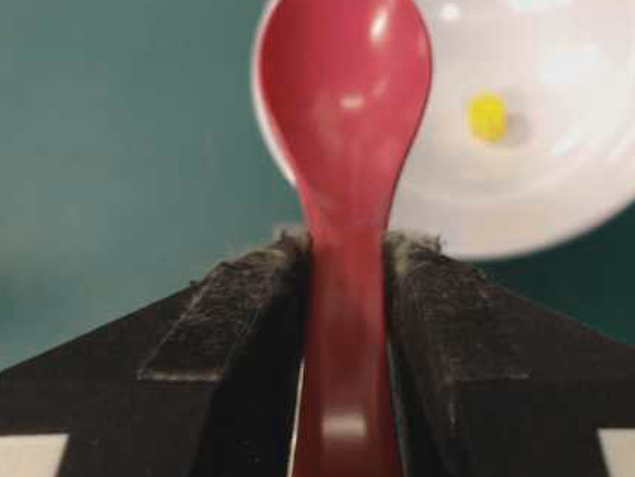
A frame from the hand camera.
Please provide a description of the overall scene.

A red spoon is held between the two dark fingers of a gripper, with its rounded end pointing away from the camera. Behind it, a white bowl containing a small yellow item rests on a teal-green surface.

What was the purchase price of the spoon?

The purchase price of the spoon cannot be determined from the photo.

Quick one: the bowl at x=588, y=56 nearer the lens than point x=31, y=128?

yep

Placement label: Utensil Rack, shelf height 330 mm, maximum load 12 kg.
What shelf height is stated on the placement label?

The stated shelf height is 330 mm.

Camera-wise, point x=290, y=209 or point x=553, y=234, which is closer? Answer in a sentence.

The nearer to the camera, of point x=290, y=209 and point x=553, y=234, is point x=553, y=234.

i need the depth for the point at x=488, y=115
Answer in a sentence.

The distance from the camera to the point at x=488, y=115 comes out to 0.347 m.

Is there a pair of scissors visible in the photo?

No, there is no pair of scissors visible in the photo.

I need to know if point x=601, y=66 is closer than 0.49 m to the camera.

yep

